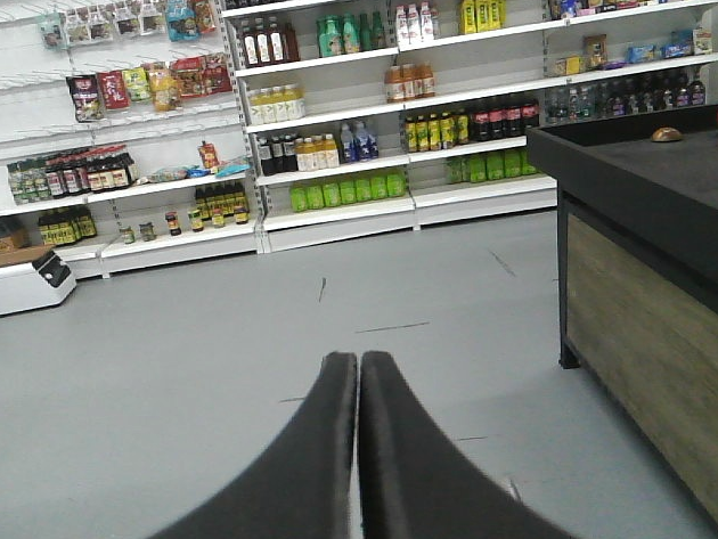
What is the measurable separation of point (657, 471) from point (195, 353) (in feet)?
5.27

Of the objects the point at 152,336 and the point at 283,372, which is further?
the point at 152,336

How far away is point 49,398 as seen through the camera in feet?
6.81

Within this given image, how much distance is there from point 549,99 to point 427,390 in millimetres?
2305

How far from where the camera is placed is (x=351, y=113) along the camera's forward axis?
10.323 ft

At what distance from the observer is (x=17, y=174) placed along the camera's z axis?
10.579 ft

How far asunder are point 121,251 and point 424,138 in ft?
6.12

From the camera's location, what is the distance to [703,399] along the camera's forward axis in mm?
1039

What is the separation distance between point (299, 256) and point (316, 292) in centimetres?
54.7

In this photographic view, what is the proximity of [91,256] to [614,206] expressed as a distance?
292.9 centimetres

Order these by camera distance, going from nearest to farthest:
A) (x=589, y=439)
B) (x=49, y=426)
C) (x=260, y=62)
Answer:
(x=589, y=439) < (x=49, y=426) < (x=260, y=62)

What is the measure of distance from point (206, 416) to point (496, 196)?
82.68 inches

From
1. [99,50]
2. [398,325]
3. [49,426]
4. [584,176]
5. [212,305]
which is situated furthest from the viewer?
[99,50]

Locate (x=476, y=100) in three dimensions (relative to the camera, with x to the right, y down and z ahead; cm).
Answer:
(69.7, -100.1, 332.4)

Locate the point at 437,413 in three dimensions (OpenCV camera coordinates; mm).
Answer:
(227, 419, 1666)

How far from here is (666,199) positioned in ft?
3.06

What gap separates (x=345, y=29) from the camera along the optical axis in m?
2.98

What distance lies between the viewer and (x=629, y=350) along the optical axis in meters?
1.31

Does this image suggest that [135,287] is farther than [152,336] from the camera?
Yes

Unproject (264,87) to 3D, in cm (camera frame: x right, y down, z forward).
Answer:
(-55.8, -108.1, 331.8)

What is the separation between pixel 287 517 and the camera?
63 millimetres

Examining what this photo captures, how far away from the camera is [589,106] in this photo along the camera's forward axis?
320.2 cm

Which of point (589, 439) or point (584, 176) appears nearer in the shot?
point (584, 176)
